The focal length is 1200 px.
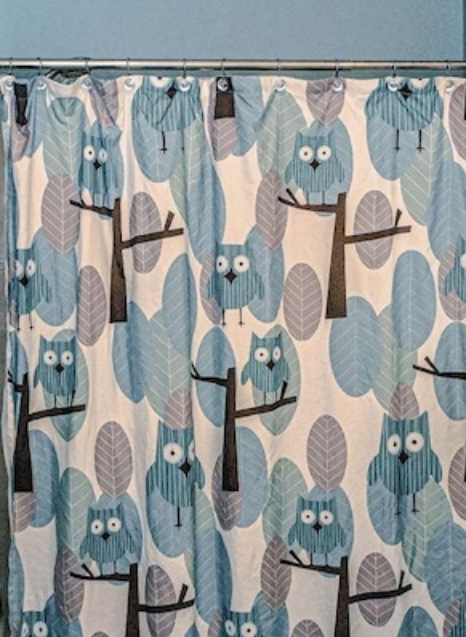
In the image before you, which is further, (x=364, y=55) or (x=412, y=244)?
(x=364, y=55)

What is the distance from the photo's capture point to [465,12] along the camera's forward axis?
3.72m

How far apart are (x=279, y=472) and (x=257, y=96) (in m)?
0.95

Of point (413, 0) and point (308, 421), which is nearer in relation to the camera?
point (308, 421)

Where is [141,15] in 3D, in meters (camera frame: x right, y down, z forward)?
(-0.27, -0.89, 3.64)

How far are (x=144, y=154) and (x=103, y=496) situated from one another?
0.87 m

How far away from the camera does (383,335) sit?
10.2ft

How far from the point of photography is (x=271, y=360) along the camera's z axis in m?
3.09

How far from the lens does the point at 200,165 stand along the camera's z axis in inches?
120

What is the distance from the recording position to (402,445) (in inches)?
123

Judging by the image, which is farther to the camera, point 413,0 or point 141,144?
point 413,0

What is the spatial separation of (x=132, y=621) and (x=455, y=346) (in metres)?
1.11

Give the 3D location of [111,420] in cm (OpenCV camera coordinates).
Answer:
(-31, 26, 306)

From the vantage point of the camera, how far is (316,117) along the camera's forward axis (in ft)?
10.1

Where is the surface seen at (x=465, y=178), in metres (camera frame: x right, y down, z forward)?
(0.58, -0.35, 3.09)

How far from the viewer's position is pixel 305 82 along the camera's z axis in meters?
3.06

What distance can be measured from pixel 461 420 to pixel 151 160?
1038 mm

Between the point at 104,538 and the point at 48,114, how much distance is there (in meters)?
1.08

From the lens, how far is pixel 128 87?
9.99 feet

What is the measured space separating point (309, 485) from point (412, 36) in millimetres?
1464

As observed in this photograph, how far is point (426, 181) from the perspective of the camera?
3.09m
